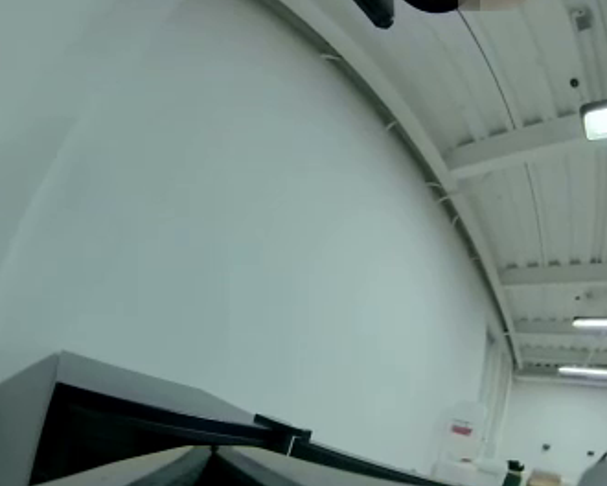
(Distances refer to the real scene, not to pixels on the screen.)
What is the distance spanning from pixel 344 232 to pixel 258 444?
993 millimetres

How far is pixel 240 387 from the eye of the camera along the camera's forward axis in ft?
2.41

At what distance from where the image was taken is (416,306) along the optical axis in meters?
1.71

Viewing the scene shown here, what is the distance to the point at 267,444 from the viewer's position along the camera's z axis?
0.37 m

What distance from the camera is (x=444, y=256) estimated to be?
2239mm

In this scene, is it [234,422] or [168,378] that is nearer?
[234,422]

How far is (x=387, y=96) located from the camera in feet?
5.66

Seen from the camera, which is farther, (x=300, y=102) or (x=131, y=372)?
(x=300, y=102)

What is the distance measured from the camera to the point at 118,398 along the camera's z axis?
0.771 ft

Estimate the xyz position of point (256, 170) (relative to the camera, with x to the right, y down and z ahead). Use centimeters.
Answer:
(-15.1, -25.2, 96.1)

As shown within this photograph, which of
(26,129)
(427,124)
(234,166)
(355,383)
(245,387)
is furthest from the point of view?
(427,124)

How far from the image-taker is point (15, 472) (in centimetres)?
24.5

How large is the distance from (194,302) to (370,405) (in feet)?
3.37

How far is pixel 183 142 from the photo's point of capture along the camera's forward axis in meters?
0.77

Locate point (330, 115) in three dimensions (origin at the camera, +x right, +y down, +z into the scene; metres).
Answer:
(0.149, -0.622, 1.402)

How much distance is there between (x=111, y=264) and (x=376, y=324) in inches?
46.07

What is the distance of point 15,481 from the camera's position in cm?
23.6

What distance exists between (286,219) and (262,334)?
16.12 inches

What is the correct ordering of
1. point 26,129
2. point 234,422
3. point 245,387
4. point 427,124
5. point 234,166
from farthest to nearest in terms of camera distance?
point 427,124
point 234,166
point 245,387
point 26,129
point 234,422

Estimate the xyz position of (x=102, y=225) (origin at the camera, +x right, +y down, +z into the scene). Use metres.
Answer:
(-0.466, -0.063, 0.550)

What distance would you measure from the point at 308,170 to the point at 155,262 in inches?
29.11

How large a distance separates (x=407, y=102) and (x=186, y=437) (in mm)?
2135

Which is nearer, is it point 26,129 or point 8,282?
point 8,282
